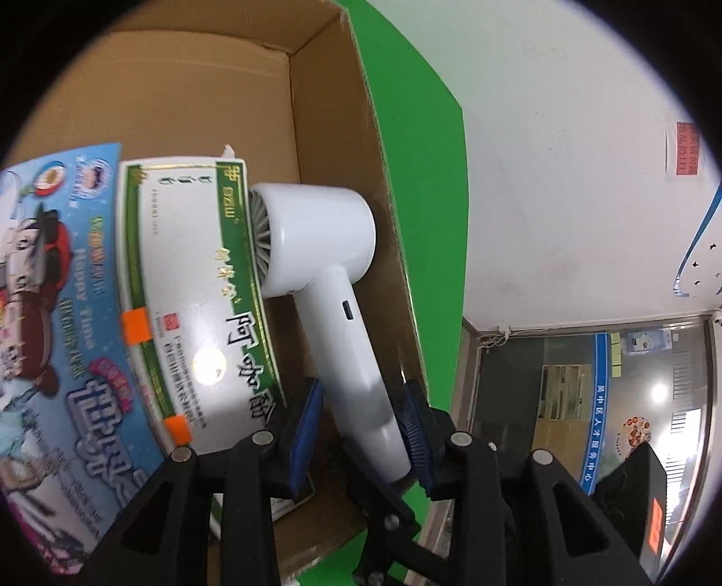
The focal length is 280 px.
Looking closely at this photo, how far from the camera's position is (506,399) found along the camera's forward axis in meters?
1.964

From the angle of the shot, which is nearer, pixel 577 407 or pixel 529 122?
pixel 529 122

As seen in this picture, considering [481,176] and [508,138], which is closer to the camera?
[508,138]

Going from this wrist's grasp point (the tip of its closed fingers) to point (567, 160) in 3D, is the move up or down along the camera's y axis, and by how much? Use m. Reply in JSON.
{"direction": "up", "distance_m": 0.520}

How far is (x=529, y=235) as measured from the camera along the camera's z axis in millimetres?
1034

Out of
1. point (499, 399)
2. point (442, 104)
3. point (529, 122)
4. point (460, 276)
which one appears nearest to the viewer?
point (460, 276)

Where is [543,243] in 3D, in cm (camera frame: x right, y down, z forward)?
(82.0, -29.4, 104.0)

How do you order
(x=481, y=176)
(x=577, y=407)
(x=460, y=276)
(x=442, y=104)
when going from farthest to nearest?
(x=577, y=407)
(x=481, y=176)
(x=442, y=104)
(x=460, y=276)

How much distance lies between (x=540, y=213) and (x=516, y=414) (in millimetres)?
1635

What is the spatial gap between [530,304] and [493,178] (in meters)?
1.075

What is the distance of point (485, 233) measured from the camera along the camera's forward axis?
112.4 centimetres

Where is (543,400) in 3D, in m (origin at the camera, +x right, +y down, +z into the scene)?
(1.390, 0.713, 1.721)

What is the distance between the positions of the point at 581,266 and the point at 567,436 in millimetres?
1281

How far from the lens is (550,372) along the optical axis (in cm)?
175.2

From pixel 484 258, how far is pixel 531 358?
45.85 inches

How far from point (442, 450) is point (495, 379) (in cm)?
236.6

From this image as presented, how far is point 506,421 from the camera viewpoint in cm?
189.5

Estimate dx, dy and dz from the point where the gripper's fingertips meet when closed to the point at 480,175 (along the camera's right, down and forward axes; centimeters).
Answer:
(41.8, -50.6, 71.1)

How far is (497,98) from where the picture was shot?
0.544 metres

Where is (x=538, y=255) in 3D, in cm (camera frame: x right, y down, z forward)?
(84.9, -25.2, 113.2)

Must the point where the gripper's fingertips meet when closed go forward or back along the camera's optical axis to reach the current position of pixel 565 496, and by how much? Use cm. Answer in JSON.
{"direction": "back", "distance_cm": 8.4}

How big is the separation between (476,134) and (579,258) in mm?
823

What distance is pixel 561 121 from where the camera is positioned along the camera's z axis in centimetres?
51.8

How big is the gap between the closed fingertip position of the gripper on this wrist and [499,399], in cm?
230.8

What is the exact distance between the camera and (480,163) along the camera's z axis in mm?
794

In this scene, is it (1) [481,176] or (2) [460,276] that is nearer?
(2) [460,276]

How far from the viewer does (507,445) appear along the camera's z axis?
1800mm
